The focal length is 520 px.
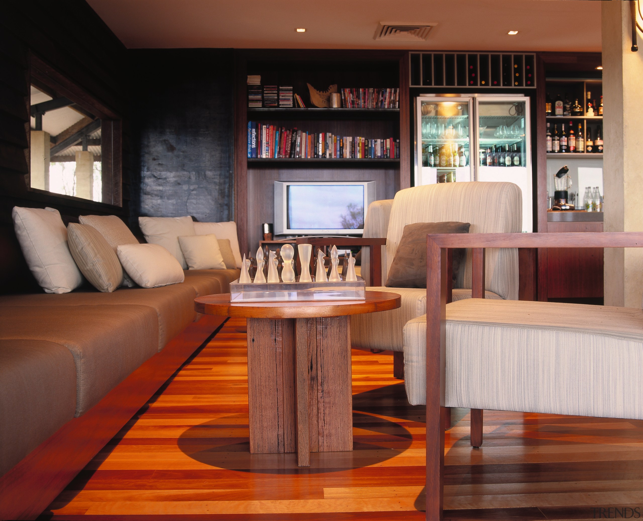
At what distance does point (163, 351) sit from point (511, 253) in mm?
1498

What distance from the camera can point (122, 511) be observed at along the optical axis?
1217 millimetres

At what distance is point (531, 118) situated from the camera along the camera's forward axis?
517 cm

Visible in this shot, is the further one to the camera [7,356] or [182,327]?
[182,327]

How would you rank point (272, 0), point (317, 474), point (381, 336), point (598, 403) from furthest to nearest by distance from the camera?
point (272, 0) → point (381, 336) → point (317, 474) → point (598, 403)

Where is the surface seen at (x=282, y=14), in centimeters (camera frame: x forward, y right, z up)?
(430, -32, 203)

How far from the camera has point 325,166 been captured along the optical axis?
5410 millimetres

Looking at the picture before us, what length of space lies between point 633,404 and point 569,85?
5.36 meters

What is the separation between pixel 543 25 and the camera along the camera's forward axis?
15.0 feet

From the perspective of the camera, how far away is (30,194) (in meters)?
2.98

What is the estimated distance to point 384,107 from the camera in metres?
5.13

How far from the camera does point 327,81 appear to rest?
17.9ft

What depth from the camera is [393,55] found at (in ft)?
16.7

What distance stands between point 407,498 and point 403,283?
1.09 metres

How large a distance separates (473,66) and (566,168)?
1.39 metres

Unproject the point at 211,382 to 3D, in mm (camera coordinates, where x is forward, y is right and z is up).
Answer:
(2445, -517, -570)

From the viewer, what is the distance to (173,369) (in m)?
2.46

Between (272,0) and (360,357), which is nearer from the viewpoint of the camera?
(360,357)

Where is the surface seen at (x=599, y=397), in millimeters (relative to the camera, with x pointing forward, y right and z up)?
(1035, 552, -271)

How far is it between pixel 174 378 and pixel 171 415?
592 millimetres

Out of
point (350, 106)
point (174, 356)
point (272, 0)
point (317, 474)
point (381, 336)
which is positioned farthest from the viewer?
point (350, 106)

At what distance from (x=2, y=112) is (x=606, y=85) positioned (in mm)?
3322

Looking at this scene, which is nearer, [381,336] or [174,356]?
[381,336]
